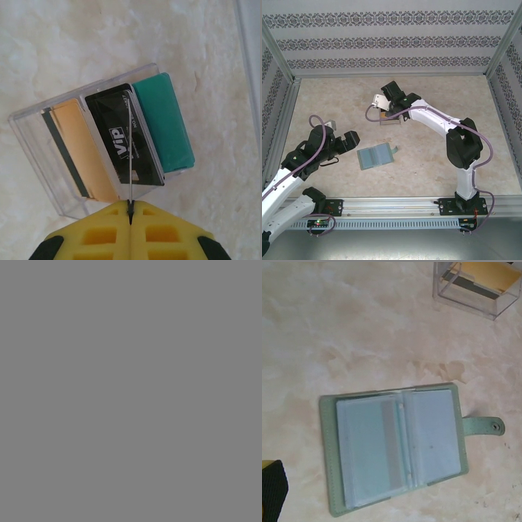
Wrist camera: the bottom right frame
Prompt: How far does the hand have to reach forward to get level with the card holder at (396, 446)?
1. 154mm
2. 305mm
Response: 1

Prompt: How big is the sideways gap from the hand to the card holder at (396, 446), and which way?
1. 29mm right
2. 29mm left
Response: 2

